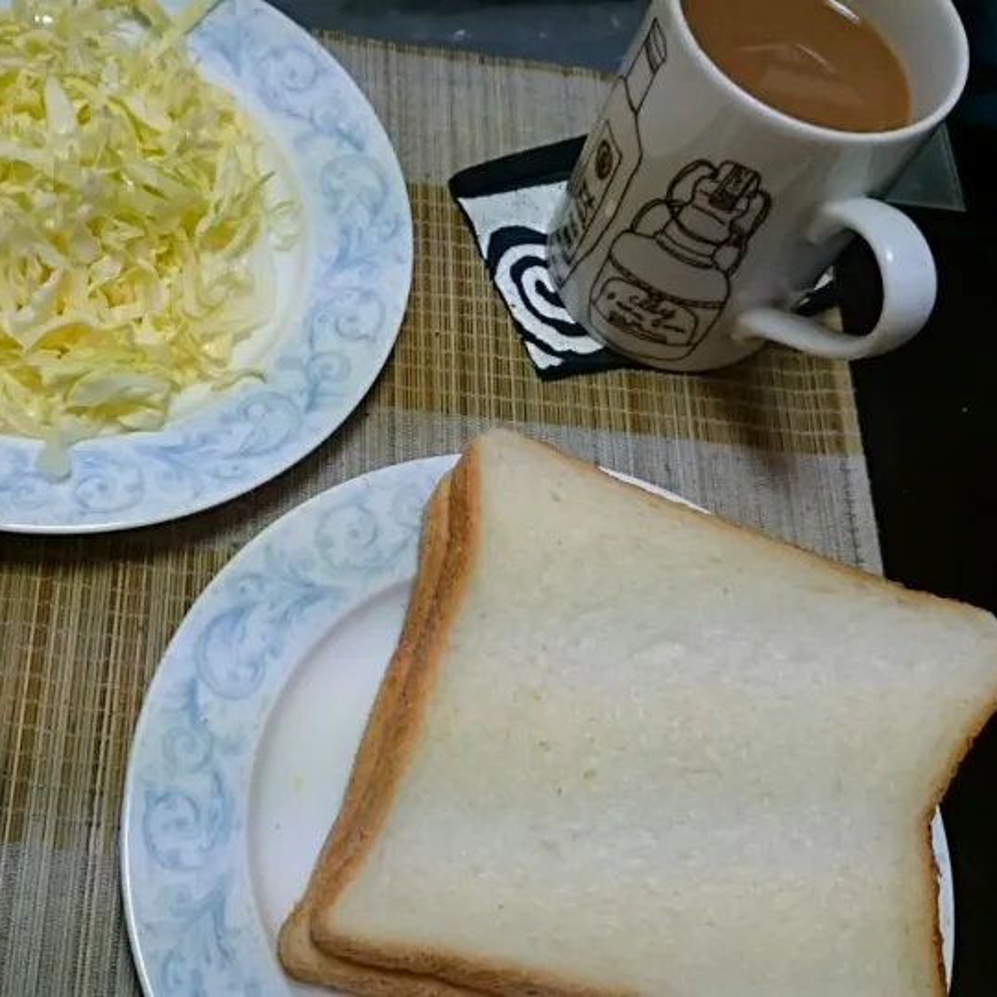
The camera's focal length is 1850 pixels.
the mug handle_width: 37 millimetres
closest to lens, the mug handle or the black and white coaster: the mug handle
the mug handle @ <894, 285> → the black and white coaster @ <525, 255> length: 128 millimetres
